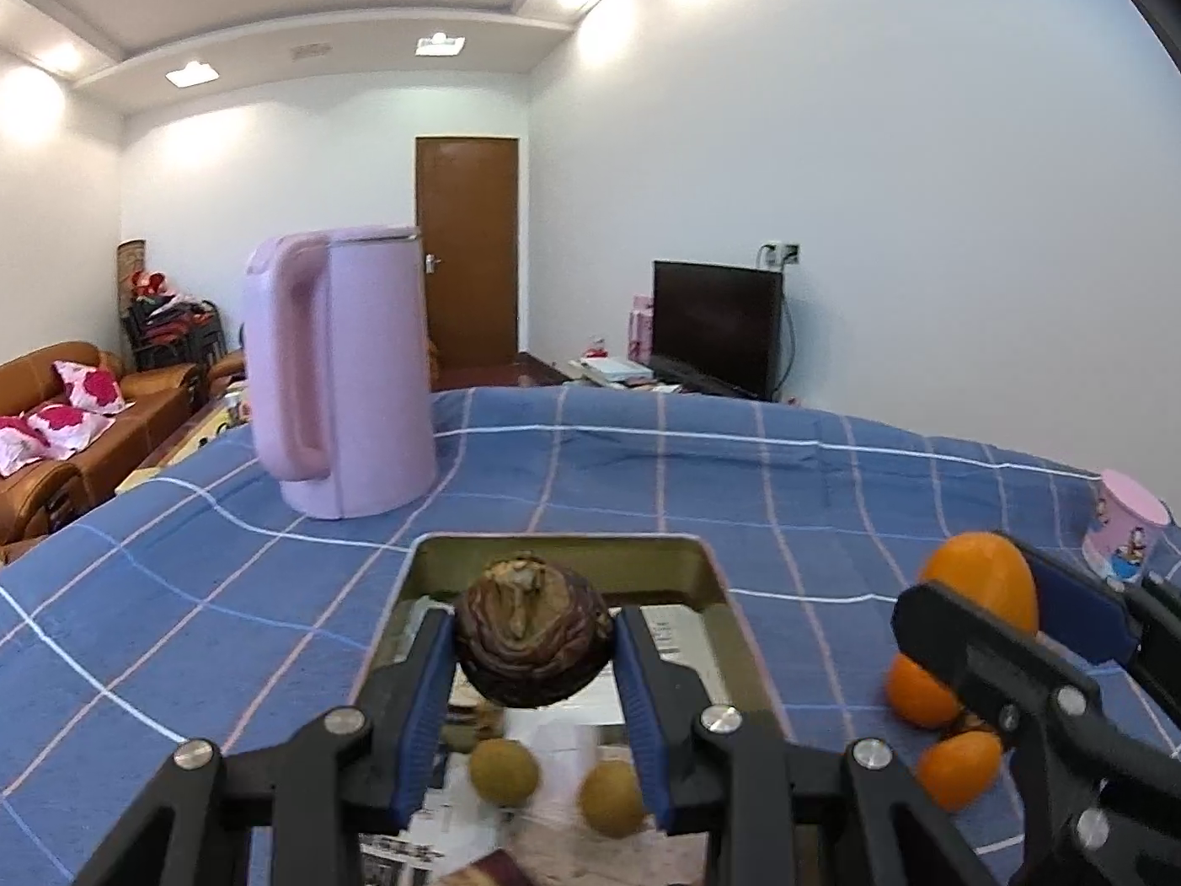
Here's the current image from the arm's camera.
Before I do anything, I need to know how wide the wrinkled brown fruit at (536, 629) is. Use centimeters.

3.5 cm

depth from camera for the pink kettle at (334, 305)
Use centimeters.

30.7 cm

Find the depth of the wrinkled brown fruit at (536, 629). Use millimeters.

107 mm

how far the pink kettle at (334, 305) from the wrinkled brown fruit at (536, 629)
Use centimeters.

28.3 cm

